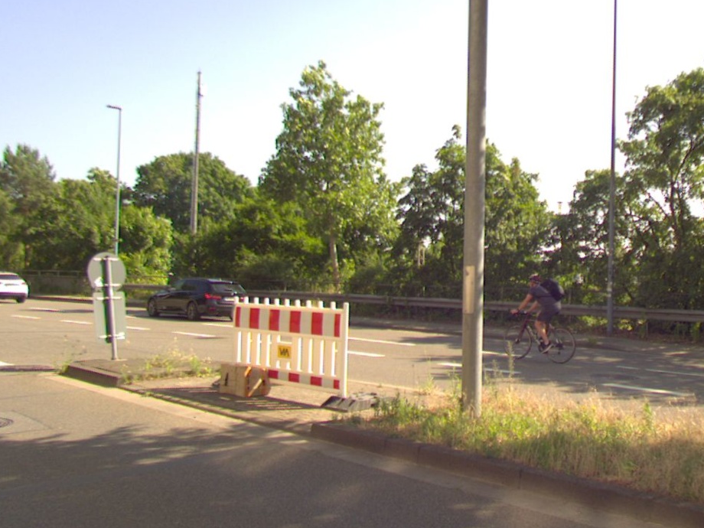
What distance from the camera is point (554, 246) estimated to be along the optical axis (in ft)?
80.3

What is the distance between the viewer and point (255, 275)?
35.5 meters

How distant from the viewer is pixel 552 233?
24.1m

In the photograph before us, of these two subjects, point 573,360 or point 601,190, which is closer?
point 573,360

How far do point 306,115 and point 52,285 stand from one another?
24.2 m

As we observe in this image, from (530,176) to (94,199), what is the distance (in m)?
29.8

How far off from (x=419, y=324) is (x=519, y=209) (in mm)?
5964

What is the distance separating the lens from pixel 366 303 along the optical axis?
29333 mm

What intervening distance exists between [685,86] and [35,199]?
1717 inches

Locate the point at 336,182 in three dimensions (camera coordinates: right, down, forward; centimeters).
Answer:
(-59, -344, 3351)

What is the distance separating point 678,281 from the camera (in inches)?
809

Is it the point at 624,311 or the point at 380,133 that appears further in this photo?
the point at 380,133

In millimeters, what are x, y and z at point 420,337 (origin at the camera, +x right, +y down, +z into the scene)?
(1783, 1822, 19409)

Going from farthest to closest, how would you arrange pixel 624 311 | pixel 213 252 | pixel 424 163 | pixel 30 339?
1. pixel 213 252
2. pixel 424 163
3. pixel 624 311
4. pixel 30 339

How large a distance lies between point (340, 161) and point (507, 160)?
842 centimetres

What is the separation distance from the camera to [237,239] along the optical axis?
123ft

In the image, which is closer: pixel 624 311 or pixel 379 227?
pixel 624 311

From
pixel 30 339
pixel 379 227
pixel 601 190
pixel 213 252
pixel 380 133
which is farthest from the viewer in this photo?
pixel 213 252

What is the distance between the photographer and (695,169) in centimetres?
2379

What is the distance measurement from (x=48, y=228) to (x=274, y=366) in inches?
1728

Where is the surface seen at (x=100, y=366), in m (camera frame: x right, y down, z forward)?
(-3.27, 1.32, 10.79)

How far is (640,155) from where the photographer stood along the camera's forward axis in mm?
21877

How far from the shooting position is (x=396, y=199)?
3313 cm
